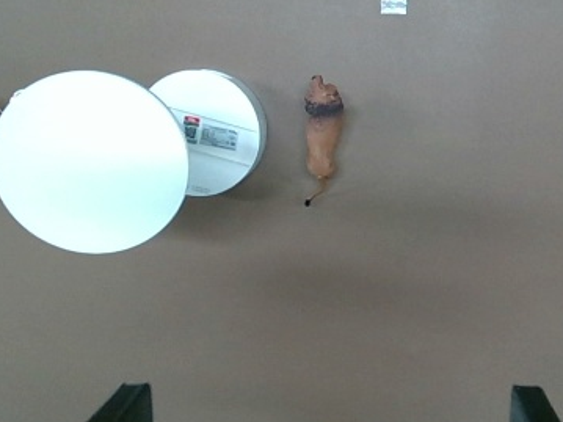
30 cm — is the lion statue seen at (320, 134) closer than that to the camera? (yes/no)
no
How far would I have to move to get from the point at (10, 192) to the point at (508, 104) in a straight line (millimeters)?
~421 mm
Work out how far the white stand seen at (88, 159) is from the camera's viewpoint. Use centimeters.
Maybe 39.5 cm.
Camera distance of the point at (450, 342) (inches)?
Looks like 24.3 in.
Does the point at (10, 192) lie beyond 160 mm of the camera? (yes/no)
yes
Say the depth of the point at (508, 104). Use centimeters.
It's 55.3 cm away.
